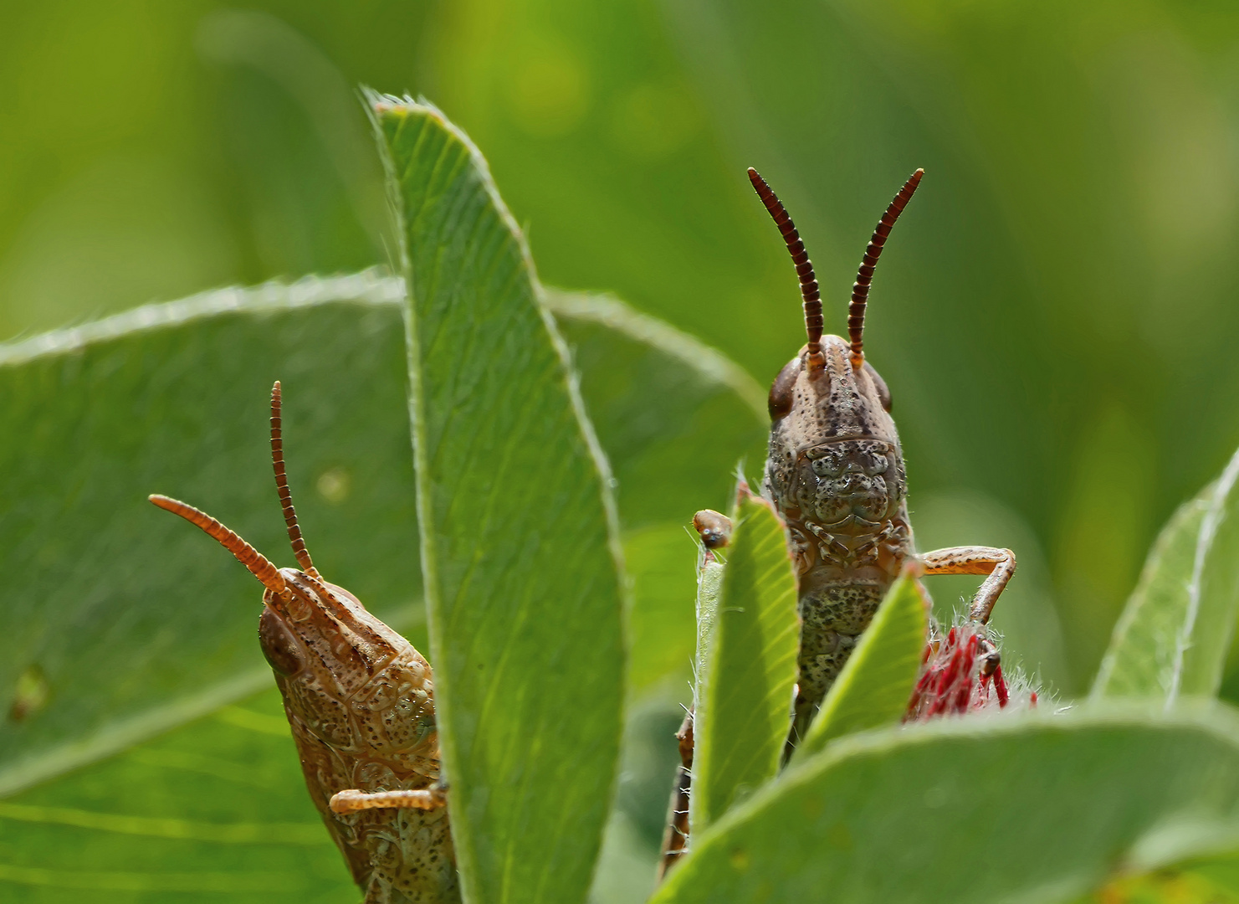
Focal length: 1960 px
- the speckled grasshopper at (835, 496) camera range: 4.3 cm.
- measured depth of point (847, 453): 4.4 cm.
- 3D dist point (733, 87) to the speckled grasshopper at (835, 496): 2.5 cm.
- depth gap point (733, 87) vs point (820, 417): 2.1 cm.
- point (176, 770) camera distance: 4.6 cm.
